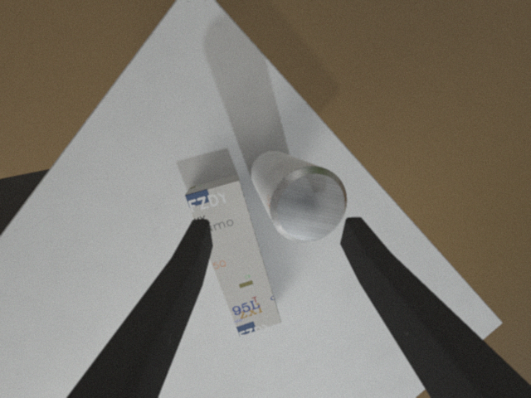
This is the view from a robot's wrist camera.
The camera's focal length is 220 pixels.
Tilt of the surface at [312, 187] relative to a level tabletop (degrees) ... 0
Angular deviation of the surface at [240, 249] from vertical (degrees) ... 90
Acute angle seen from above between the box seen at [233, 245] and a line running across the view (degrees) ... 76
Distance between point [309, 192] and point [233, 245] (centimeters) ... 14.0
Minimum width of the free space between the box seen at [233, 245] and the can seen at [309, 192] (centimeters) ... 1.4
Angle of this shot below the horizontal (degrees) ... 71
